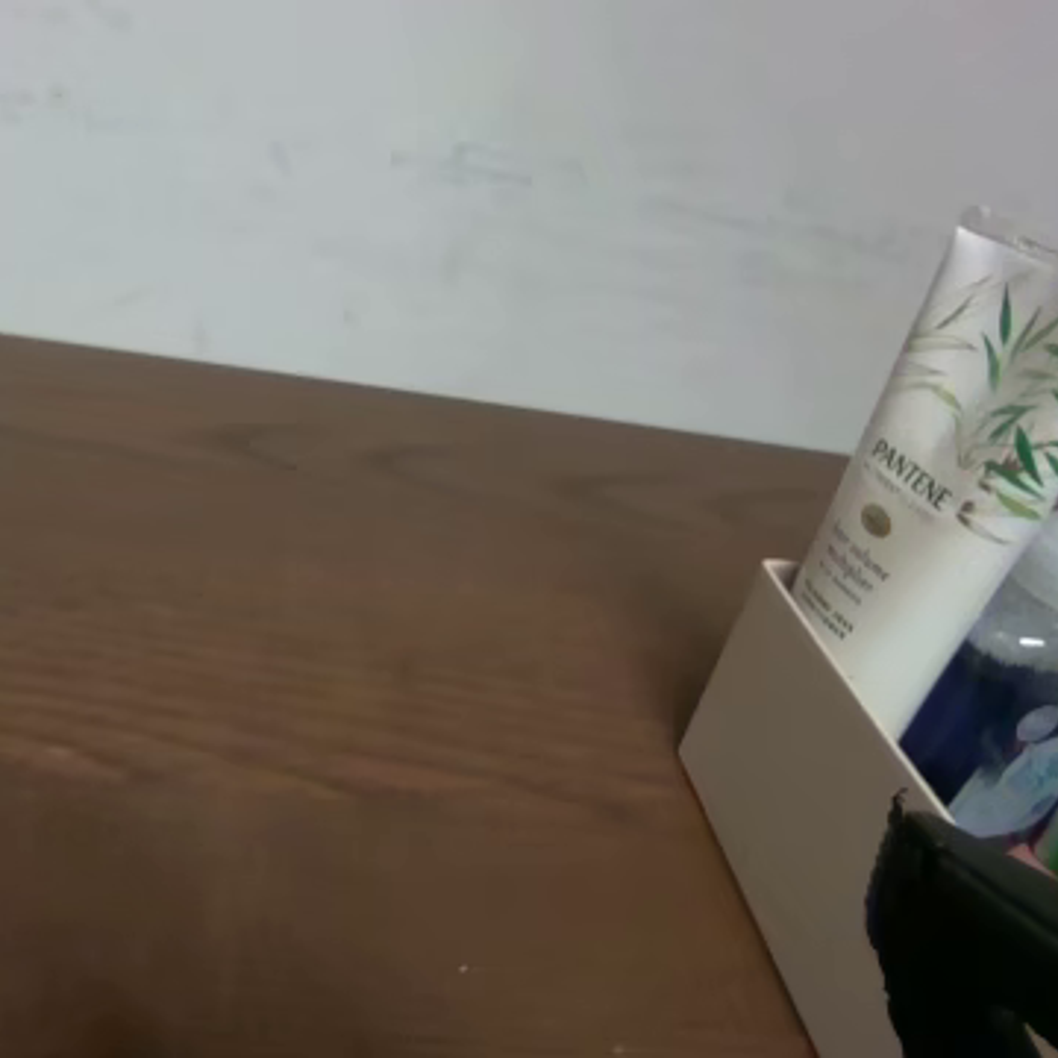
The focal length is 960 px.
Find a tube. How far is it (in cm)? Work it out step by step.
Position in the image: (1047, 324)
Edges: (879, 402), (1043, 515)
Apparent span = √((1043 - 879)² + (515 - 402)²) = 199 px
True span ≈ 5.3 cm
Depth = focal length × true span / apparent span = 960 × 5.3 / 199 = 25.6 cm
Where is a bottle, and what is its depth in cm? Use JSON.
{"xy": [1033, 692], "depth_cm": 29.6}
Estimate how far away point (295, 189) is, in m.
0.552
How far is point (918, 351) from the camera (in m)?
0.269
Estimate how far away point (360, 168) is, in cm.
54.7
